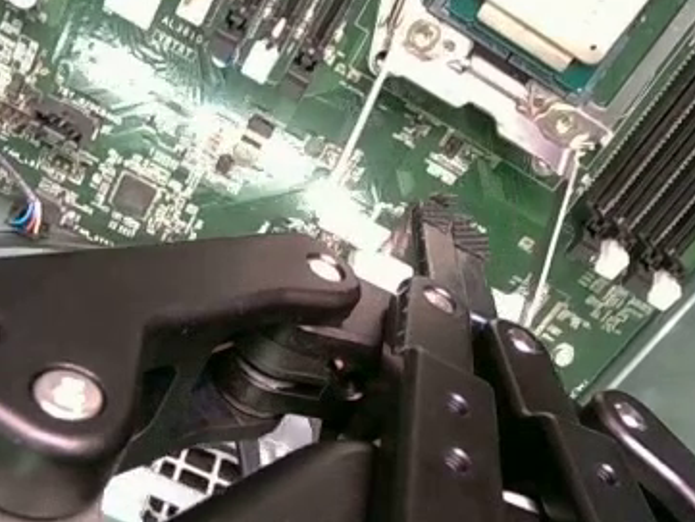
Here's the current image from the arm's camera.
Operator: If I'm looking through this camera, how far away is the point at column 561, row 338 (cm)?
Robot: The depth is 25 cm.
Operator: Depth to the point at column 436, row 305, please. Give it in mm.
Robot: It's about 126 mm away.
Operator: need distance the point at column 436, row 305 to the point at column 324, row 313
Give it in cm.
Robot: Close to 2 cm.
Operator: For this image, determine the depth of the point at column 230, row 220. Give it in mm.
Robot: 238 mm or so.
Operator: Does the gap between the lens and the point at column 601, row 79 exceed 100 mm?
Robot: Yes
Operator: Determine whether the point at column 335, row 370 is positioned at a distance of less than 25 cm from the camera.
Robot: Yes
